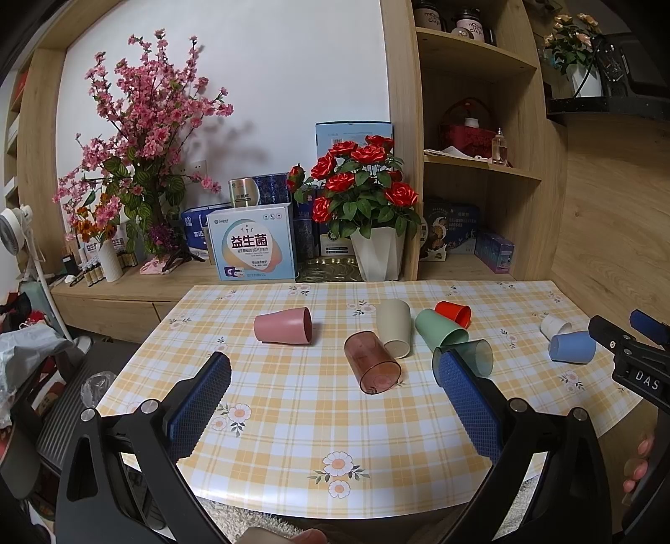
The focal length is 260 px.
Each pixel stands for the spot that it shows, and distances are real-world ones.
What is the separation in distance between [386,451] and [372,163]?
0.543m

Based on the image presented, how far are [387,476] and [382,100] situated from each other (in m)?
1.081

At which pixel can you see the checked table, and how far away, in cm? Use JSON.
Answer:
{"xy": [292, 419], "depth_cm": 34.4}

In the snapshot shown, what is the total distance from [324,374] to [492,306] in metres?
0.472

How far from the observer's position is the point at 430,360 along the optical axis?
0.441 meters

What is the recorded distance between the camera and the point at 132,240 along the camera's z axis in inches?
35.58

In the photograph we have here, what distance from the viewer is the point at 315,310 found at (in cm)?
61.4

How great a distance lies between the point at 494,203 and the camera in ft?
2.823

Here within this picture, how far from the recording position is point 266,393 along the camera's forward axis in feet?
1.275

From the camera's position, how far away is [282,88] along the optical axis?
2.602ft

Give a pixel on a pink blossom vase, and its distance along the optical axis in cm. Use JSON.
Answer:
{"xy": [111, 260], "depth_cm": 87.3}

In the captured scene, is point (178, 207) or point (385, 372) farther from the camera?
point (178, 207)

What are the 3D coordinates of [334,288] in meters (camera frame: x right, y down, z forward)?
(0.003, 0.028, 0.709)

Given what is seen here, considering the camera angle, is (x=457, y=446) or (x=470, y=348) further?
(x=470, y=348)

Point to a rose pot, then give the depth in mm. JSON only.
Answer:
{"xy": [377, 254], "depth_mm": 709}

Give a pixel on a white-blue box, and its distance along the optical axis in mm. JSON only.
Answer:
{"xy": [251, 243], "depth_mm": 781}

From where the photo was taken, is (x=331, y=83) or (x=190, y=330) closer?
(x=190, y=330)

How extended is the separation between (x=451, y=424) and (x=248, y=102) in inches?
46.33

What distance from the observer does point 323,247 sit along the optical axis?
3.208 feet

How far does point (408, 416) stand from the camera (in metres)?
0.336

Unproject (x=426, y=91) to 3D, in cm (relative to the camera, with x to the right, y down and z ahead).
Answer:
(34.8, -70.2, 73.5)
